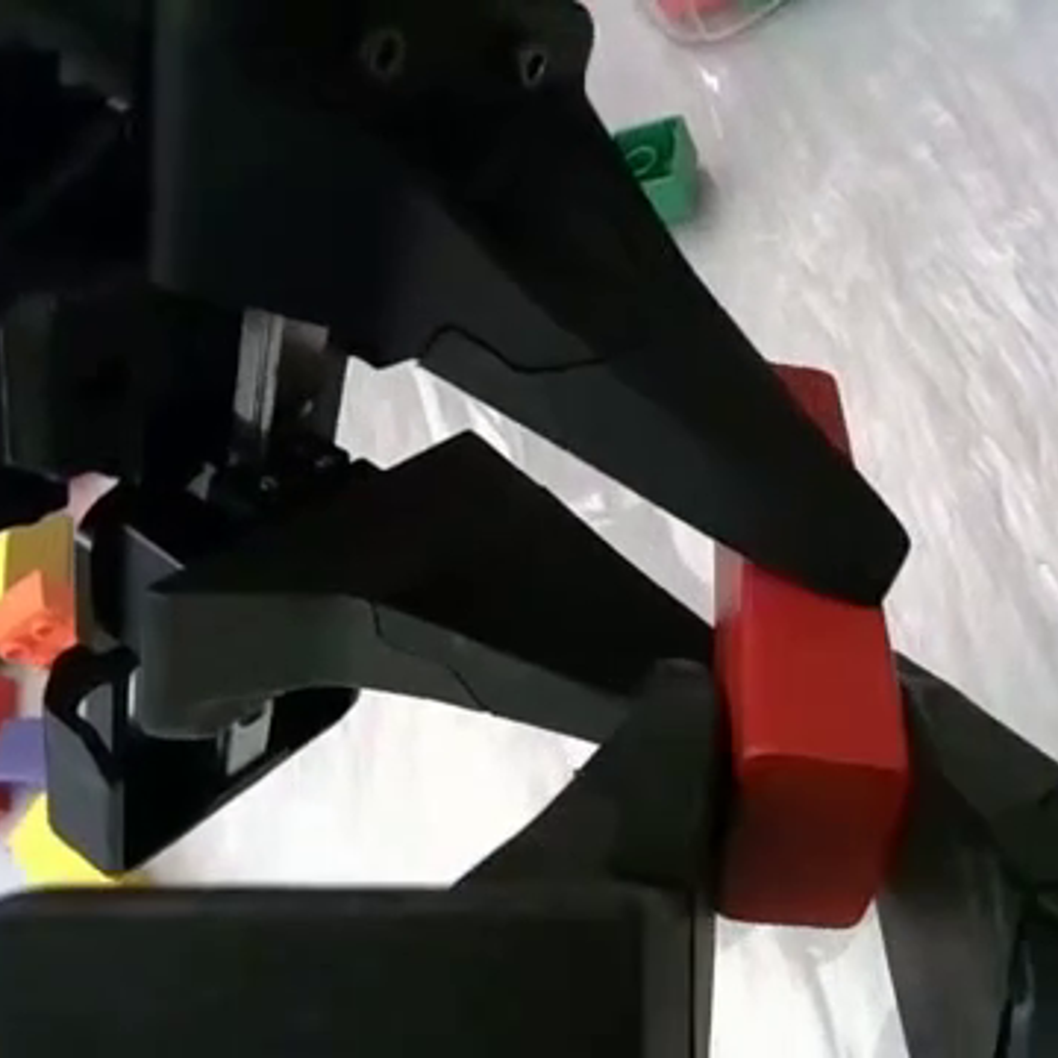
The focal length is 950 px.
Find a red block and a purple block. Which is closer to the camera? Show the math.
Red block: at (800, 645), depth ≈ 8.9 cm
Purple block: at (19, 753), depth ≈ 35.5 cm
Comparison: 8.9 < 35.5
Closer: red block
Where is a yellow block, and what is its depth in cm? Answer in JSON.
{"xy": [45, 553], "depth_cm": 39.6}
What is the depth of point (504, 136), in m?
0.102
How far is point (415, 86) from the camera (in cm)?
8.9
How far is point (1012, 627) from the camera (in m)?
0.254
